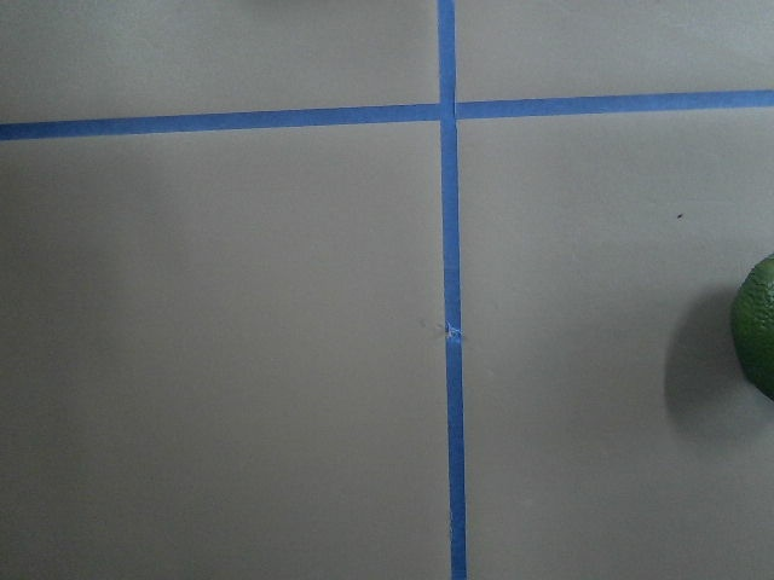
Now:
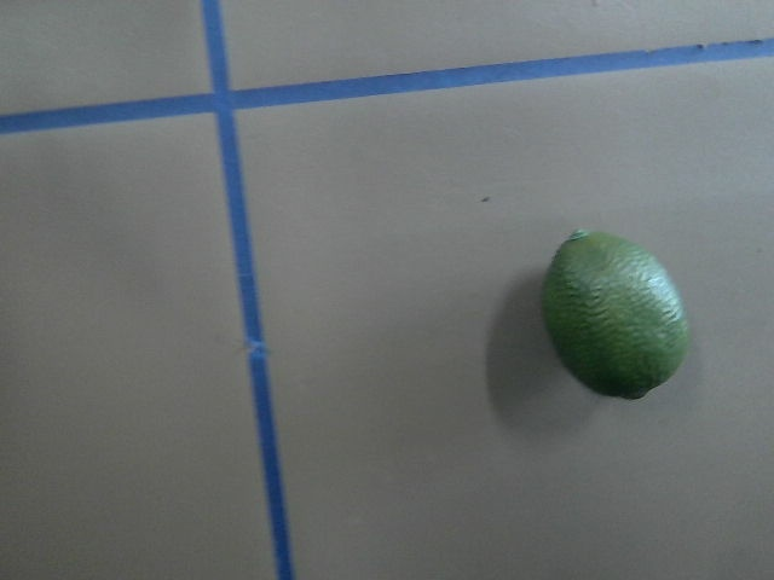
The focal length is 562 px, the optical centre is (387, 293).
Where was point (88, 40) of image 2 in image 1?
[339, 53]
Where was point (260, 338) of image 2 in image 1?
[459, 326]
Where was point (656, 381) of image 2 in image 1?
out of view
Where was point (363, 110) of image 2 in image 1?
[573, 127]
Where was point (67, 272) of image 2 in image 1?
[297, 252]
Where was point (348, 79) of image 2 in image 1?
[563, 98]
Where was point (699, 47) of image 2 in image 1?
out of view
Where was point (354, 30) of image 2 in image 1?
[573, 55]
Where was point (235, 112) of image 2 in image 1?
[457, 122]
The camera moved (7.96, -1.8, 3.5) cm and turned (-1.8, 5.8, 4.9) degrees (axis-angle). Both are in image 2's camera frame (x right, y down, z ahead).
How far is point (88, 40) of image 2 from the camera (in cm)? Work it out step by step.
Same point in image 1: (339, 53)
Lens distortion: small
With the camera's turn undone = (339, 53) rotated by (1.8, -5.8, -4.9) degrees = (258, 35)
Disparity in x = 258 - 88 = 170 px
Pixels from centre = 258 - 387 = -129 px
Depth = (focal length × move right - pixels from centre × move ahead) / disparity = (562 × 7.96 - (-129) × 3.5) / 170 = (4473.52 - (-451.5)) / 170 = 4925.02 / 170 = 29.0 cm
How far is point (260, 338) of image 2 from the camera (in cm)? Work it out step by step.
Same point in image 1: (459, 326)
Lens distortion: small
With the camera's turn undone = (459, 326) rotated by (1.8, -5.8, -4.9) degrees = (404, 304)
Disparity in x = 404 - 260 = 144 px
Pixels from centre = 404 - 387 = 17 px
Depth = (focal length × move right - pixels from centre × move ahead) / disparity = (562 × 7.96 - 17 × 3.5) / 144 = (4473.52 - 59.5) / 144 = 4414.02 / 144 = 30.7 cm
